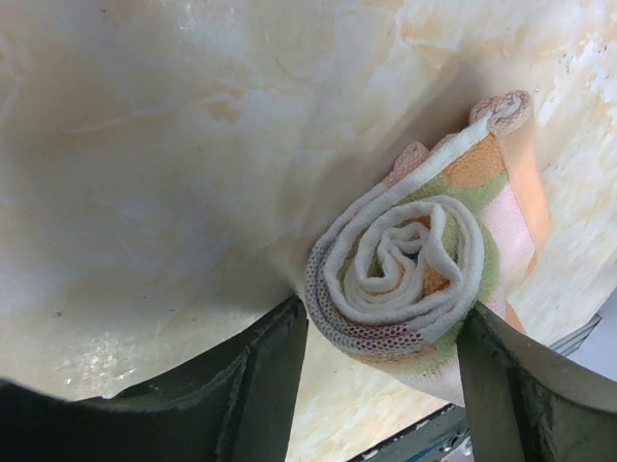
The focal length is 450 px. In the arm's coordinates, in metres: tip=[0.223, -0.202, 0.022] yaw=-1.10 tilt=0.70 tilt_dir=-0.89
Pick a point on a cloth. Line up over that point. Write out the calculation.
Cloth: at (431, 246)
Spot straight below the gripper: (376, 305)
Offset right in the picture ≈ 0.009 m
Offset up in the picture ≈ 0.030 m
Picture right, in the arm's axes = (cos(yaw), sin(yaw)) = (cos(-1.10), sin(-1.10)) = (0.454, -0.891)
Picture up, in the arm's axes = (-sin(yaw), cos(yaw)) = (0.891, 0.454)
Move = offset right × picture right + offset up × picture up = 0.009 × (0.454, -0.891) + 0.030 × (0.891, 0.454) = (0.031, 0.006) m
Goal = tip + move = (0.223, -0.202) + (0.031, 0.006) = (0.254, -0.196) m
Length of the move = √(0.031² + 0.006²) = 0.032 m
Lined up already (within 0.02 m)? 0.032 ≥ 0.02, so no
